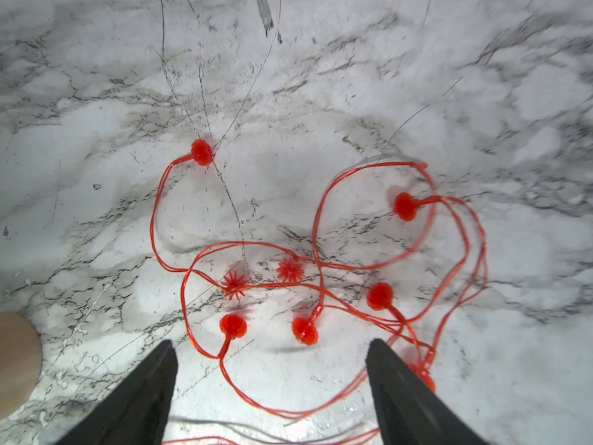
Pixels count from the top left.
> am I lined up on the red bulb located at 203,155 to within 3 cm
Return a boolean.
false
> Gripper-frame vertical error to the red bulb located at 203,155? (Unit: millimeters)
up 39 mm
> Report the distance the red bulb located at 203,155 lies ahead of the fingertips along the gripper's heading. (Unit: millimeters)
137 mm
